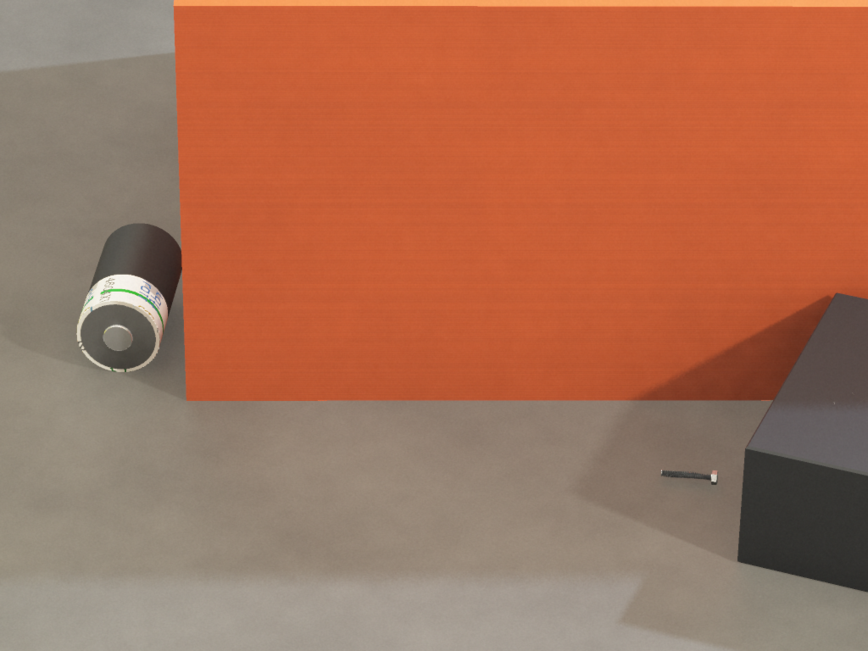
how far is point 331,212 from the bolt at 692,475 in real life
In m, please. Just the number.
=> 0.17
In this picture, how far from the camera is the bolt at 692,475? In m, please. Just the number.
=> 1.29
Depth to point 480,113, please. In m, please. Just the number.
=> 1.27
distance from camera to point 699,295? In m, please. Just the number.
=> 1.32
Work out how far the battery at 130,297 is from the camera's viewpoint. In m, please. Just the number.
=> 1.34
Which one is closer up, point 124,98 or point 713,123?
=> point 713,123
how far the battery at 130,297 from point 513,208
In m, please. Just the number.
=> 0.16
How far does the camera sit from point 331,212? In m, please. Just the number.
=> 1.30
